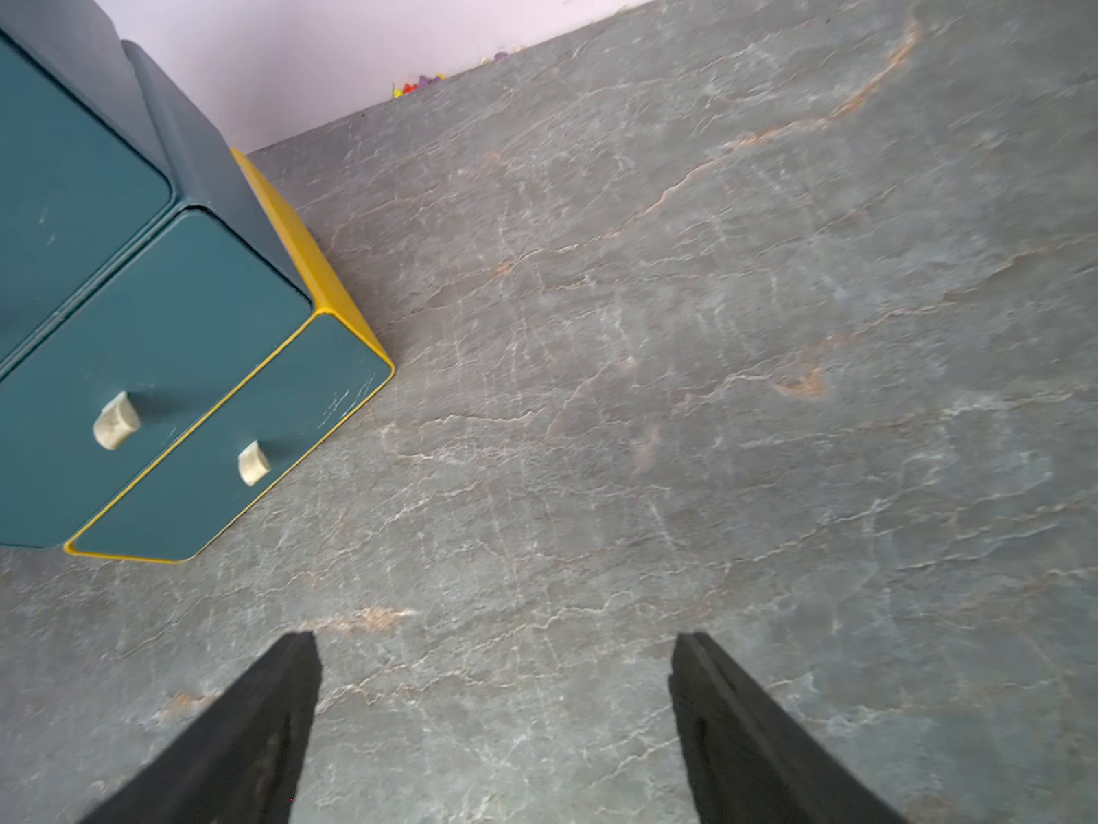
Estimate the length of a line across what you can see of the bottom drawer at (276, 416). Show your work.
Physical size ≈ 18.5 cm
Edge pixels: (123, 557), (360, 340)
Size in pixels = √((360 − 123)² + (557 − 340)²) = 321 px
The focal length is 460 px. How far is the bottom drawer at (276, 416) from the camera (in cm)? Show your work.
Depth = focal length × physical size / size in pixels = 460 × 18.5 / 321 = 26.5 cm
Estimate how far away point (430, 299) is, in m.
0.318
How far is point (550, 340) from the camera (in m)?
0.273
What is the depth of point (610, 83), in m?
0.332
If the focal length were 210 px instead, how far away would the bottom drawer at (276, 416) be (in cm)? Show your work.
Depth = focal length × physical size / size in pixels = 210 × 18.5 / 321 = 12.1 cm
